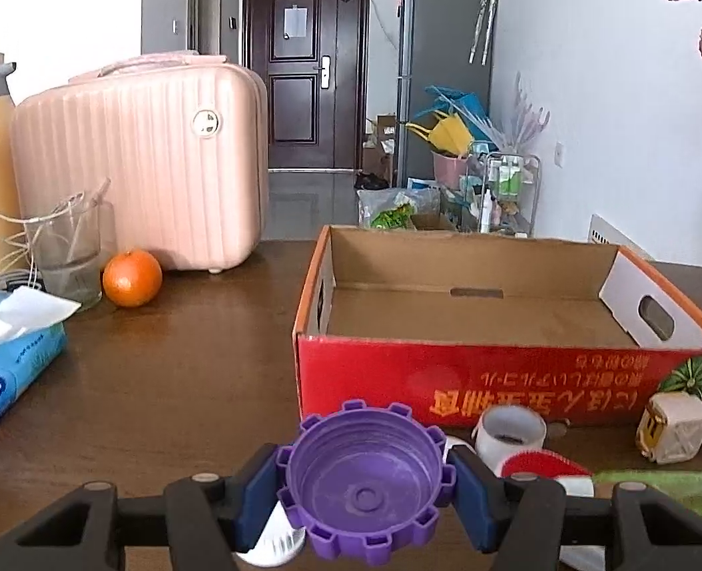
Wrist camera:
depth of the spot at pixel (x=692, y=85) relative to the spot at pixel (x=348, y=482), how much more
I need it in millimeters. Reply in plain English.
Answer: Around 811 mm deeper.
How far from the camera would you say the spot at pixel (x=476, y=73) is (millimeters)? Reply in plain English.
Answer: The spot at pixel (x=476, y=73) sits about 2859 mm away.
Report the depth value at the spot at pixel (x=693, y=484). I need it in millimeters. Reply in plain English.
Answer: 195 mm, roughly.
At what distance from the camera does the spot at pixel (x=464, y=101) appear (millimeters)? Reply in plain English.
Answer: It's about 2507 mm away.
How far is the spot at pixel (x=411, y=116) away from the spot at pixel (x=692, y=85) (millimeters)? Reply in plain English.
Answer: About 2100 mm apart.
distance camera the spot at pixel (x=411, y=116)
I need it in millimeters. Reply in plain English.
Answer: Somewhere near 2930 mm.
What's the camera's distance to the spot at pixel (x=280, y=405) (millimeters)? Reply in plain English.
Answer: 354 mm.
